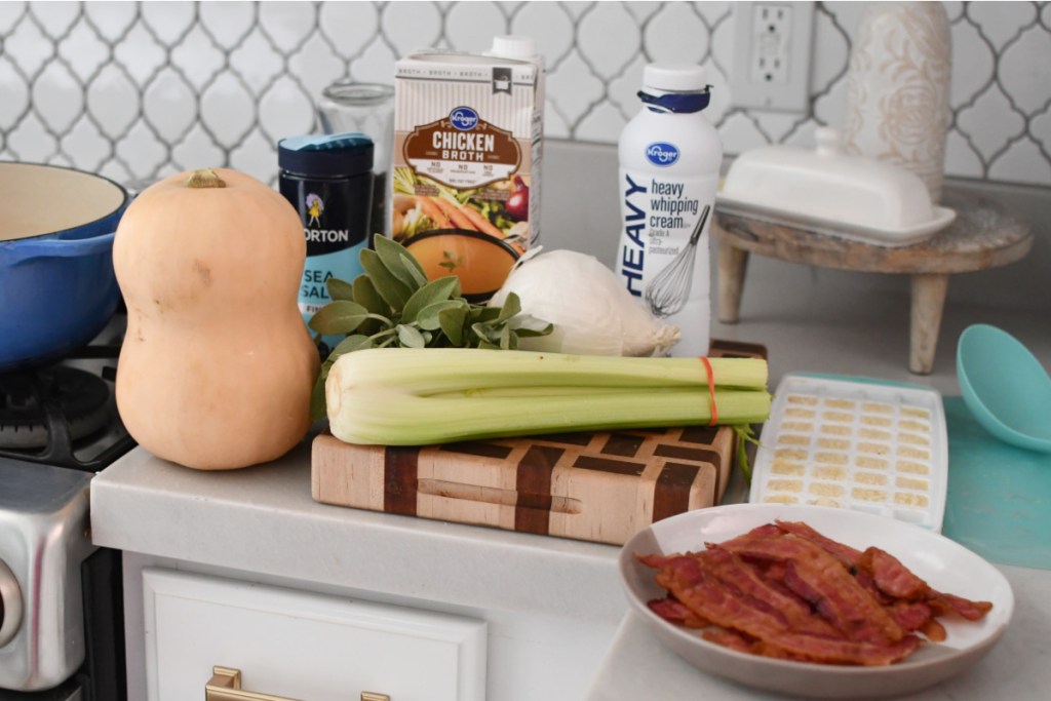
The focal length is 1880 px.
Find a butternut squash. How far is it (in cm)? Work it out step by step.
Position in the image: (212, 321)
Edges: (204, 170), (223, 469)
Size in the image = sqrt((223 - 204)^2 + (469 - 170)^2) = 300 px
Actual size: about 21.2 cm
Distance from the camera = focal length * actual size / size in the image = 1880 * 21.2 / 300 = 132.9 cm
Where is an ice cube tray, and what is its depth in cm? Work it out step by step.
Position in the image: (855, 448)
Edges: (760, 437), (947, 461)
Size in the image = sqrt((947 - 760)^2 + (461 - 437)^2) = 189 px
Actual size: about 13.9 cm
Distance from the camera = focal length * actual size / size in the image = 1880 * 13.9 / 189 = 138.3 cm
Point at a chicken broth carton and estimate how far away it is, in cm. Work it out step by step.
Position in the image: (469, 161)
Edges: (465, 296), (473, 55)
Size in the image = sqrt((473 - 465)^2 + (296 - 55)^2) = 241 px
Actual size: about 18.8 cm
Distance from the camera = focal length * actual size / size in the image = 1880 * 18.8 / 241 = 146.7 cm
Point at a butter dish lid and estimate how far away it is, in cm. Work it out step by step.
Position in the image: (832, 193)
Edges: (728, 172), (955, 217)
Size in the image = sqrt((955 - 728)^2 + (217 - 172)^2) = 231 px
Actual size: about 20.2 cm
Distance from the camera = focal length * actual size / size in the image = 1880 * 20.2 / 231 = 164.4 cm
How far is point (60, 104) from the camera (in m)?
2.061
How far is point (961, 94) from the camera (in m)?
1.798
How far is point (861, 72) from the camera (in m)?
1.690
